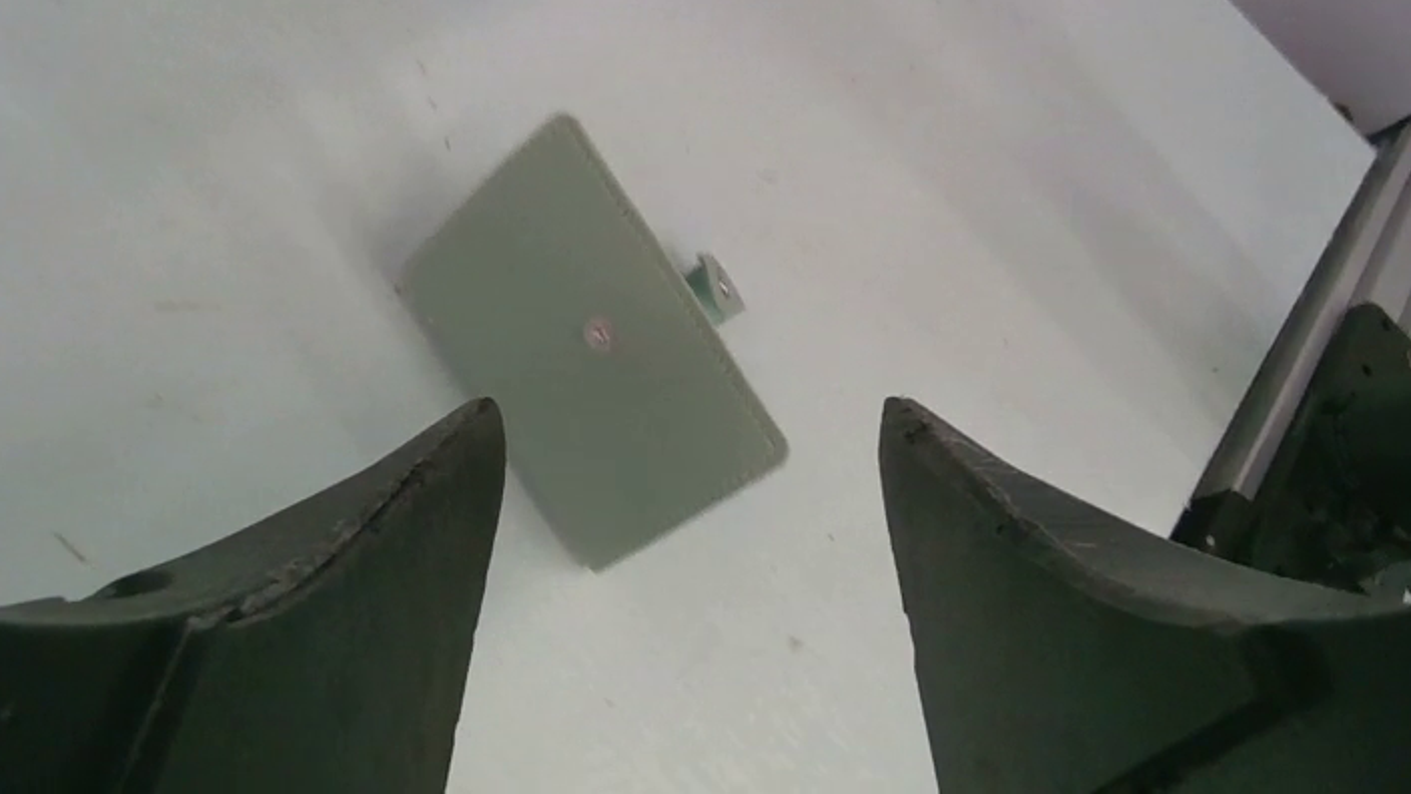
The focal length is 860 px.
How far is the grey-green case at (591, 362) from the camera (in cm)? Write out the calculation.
Physical size ≈ 10.4 cm
Endpoints: (480, 189), (691, 516)
Size in the image = √((691 − 480)² + (516 − 189)²) = 389 px
Depth = focal length × physical size / size in the image = 860 × 10.4 / 389 = 23.0 cm
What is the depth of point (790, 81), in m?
0.36
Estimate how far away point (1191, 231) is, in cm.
42.1
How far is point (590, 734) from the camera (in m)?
0.23
